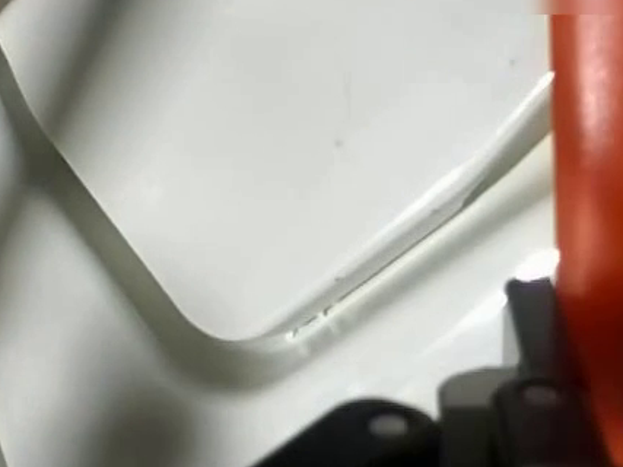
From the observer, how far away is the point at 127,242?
29.8 centimetres

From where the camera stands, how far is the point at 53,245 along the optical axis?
31.1 centimetres

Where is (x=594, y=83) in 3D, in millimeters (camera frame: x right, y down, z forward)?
(35, -19, 131)

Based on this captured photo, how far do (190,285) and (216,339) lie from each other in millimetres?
16

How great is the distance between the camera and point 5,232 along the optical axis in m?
0.323

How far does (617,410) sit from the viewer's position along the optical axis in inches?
6.27

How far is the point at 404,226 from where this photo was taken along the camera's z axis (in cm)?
24.4

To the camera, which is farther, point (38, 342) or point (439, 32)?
point (38, 342)

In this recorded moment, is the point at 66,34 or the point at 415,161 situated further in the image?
the point at 66,34

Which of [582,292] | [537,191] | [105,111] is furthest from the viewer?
[105,111]

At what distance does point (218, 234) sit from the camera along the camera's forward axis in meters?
0.275

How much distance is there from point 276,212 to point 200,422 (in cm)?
5.9

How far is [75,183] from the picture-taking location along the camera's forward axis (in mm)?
310

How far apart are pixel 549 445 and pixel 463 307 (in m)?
0.122

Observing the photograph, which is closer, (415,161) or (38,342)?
(415,161)

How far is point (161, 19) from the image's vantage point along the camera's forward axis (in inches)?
11.20

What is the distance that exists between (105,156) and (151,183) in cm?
1.9

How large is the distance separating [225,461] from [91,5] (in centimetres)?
12.9

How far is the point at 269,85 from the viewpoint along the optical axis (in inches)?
10.34

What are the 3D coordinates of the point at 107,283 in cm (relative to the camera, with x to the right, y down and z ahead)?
(-5.5, 1.4, 29.9)

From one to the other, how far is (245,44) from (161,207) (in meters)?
0.051

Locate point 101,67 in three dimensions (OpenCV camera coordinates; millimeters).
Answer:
(-57, -45, 299)

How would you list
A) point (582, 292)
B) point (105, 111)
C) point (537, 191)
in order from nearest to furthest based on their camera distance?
1. point (582, 292)
2. point (537, 191)
3. point (105, 111)
